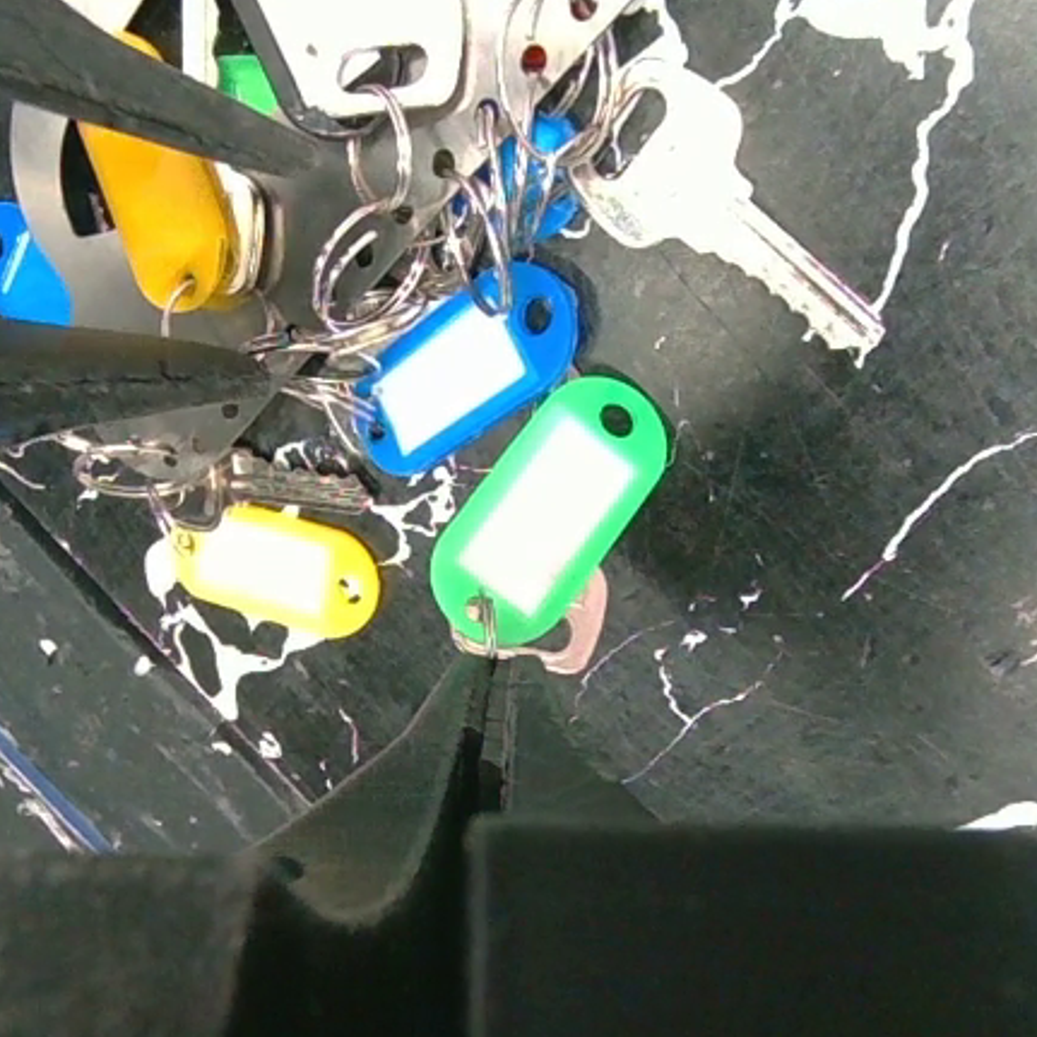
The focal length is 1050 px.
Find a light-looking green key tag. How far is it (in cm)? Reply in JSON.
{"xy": [528, 540], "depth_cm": 15.7}
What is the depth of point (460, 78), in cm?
15.1
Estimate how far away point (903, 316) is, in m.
0.15
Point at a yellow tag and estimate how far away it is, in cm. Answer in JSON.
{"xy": [280, 566], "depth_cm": 21.1}
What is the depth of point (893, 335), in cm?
15.4
